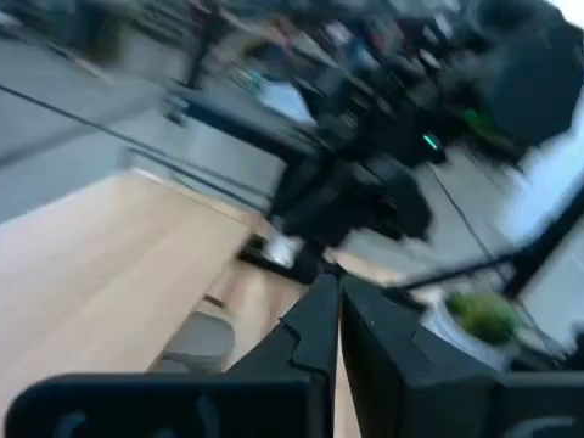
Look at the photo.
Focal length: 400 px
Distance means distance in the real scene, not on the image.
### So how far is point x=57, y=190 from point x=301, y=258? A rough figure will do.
Around 183 cm

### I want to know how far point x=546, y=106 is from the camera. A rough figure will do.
Around 23 cm

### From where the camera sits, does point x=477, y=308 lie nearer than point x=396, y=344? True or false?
False

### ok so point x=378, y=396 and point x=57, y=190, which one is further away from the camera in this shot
Point x=57, y=190

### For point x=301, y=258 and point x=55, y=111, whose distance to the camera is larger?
Point x=55, y=111

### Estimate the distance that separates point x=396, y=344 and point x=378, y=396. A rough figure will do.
Around 1 cm

